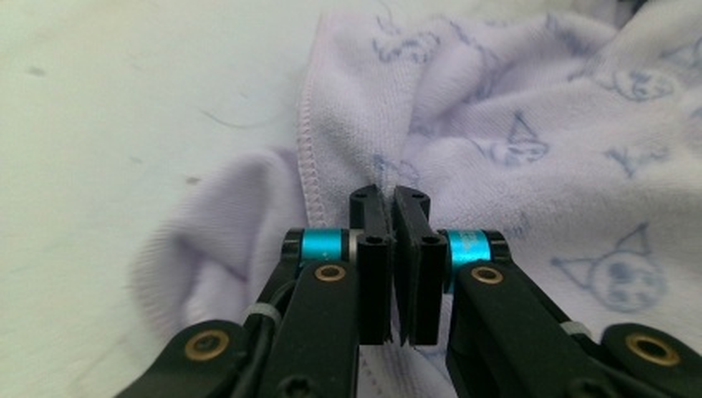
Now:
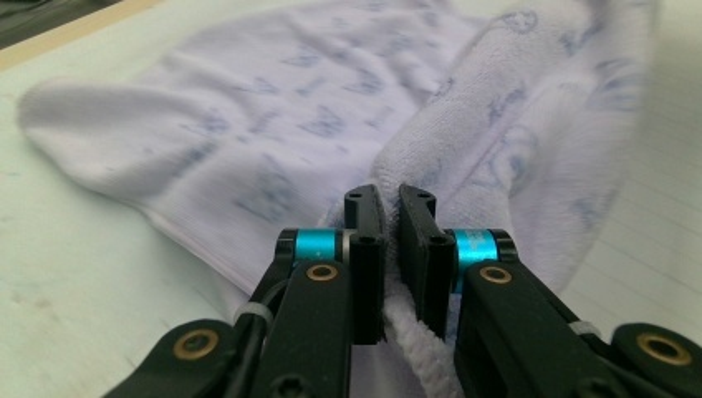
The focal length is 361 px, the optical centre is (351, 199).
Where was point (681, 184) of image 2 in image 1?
out of view
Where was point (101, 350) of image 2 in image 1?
[44, 375]
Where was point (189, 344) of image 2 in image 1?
on the gripper
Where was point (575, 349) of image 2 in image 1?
on the gripper
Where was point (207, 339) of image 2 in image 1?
on the gripper
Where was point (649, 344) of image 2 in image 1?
on the gripper
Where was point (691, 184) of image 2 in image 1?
out of view
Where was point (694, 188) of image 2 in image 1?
out of view
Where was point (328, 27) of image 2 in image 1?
out of view
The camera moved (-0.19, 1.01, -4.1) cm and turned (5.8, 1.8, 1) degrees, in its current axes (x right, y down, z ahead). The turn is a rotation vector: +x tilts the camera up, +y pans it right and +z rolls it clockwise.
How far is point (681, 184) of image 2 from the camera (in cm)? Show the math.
Match in image 1: out of view, so can't triangulate
Depth: about 22.7 cm
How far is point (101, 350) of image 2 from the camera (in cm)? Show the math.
Match in image 1: (44, 375)
Lens distortion: small
Corrected for the turn = (44, 375) rotated by (-5.8, -1.8, -1) degrees = (8, 435)
Disparity in x = 8 - 101 = -93 px
Pixels from centre = 8 - 351 = -343 px
Depth = (focal length * move right - pixels from centre * move ahead) / disparity = (361 * (-0.19) - (-343) * (-4.1)) / (-93) = (-68.59 - 1406.3) / (-93) = -1474.89 / (-93) = 15.9 cm
